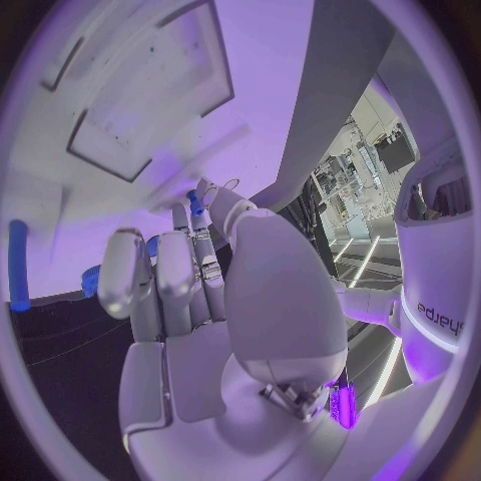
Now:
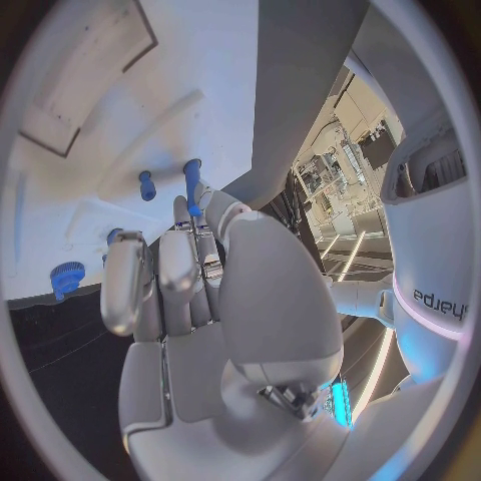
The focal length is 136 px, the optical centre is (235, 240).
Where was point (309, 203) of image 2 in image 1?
[323, 205]
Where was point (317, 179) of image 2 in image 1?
[332, 181]
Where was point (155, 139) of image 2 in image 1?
[205, 164]
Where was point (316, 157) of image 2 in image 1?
[331, 158]
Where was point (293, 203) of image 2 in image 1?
[309, 208]
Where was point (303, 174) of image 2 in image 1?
[318, 175]
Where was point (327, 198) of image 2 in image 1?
[342, 201]
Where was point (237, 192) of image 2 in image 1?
[260, 200]
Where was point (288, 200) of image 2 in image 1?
[304, 204]
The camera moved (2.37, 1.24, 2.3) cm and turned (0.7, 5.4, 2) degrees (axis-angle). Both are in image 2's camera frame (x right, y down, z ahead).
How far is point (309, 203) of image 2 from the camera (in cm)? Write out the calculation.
Same point in image 1: (323, 205)
Lens distortion: too large to triangulate
Estimated depth ~ 326.6 cm
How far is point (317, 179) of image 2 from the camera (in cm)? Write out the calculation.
Same point in image 1: (332, 181)
Lens distortion: too large to triangulate
Estimated depth ~ 295.4 cm
